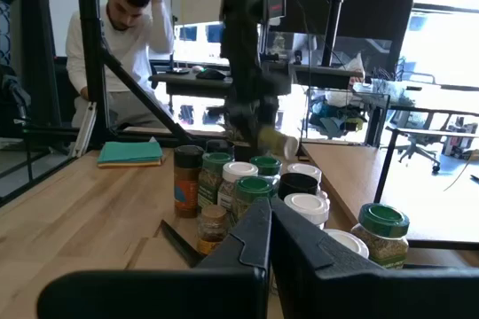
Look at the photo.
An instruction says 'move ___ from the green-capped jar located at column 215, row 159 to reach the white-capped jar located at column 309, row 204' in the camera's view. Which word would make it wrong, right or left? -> Left
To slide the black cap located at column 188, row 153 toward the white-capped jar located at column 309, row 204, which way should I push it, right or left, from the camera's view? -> Right
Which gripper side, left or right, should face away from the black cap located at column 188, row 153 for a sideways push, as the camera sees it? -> Right
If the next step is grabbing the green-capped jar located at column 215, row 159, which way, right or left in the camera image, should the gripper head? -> Left
